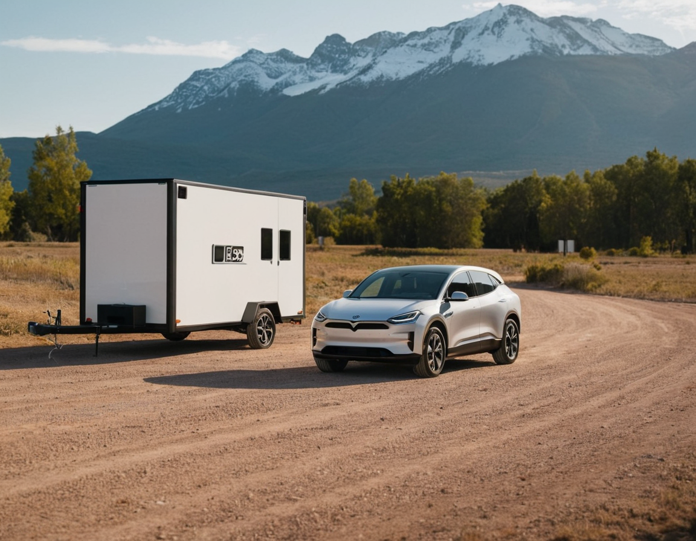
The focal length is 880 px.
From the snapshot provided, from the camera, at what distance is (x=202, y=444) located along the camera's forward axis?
8.41 m

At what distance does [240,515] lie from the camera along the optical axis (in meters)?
6.23

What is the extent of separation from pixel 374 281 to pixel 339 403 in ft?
12.6

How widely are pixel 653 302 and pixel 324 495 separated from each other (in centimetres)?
2782

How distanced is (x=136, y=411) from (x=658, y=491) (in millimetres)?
5848

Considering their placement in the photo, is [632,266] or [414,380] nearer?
[414,380]

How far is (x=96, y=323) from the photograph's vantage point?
1552 cm

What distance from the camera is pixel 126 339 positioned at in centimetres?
1947

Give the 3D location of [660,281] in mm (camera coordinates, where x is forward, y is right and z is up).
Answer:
(41750, 14806, -529)

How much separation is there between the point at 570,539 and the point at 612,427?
3.79 m

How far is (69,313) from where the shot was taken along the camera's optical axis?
68.1ft

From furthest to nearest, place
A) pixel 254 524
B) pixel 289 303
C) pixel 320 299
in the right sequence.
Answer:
1. pixel 320 299
2. pixel 289 303
3. pixel 254 524

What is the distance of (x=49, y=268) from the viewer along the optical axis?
2959 centimetres

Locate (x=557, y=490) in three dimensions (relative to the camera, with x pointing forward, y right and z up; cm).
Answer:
(690, 164, -172)

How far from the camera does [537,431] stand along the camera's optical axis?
9.17 meters

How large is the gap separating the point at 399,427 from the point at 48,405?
14.0ft

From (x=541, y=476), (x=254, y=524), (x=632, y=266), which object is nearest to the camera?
(x=254, y=524)

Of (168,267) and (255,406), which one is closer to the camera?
(255,406)

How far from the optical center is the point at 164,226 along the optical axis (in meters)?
15.2

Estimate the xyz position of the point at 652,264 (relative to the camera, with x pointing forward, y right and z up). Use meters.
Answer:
(68.19, 23.53, 0.49)

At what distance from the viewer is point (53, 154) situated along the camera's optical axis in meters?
79.9

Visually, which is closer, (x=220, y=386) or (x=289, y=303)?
(x=220, y=386)

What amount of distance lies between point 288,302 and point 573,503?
12284 mm
